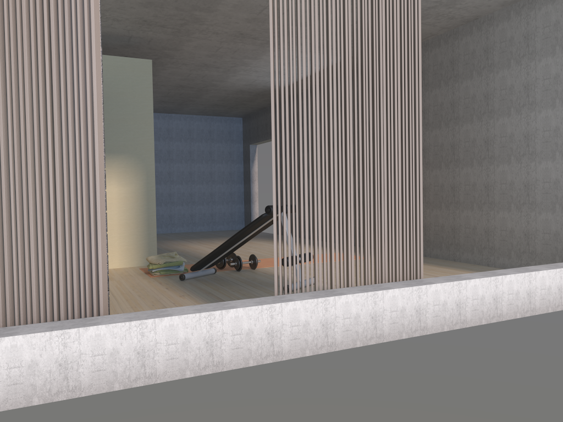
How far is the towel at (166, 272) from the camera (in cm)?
540.2
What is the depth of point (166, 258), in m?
5.32
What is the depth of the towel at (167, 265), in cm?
535.9
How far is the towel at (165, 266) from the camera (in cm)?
537.8
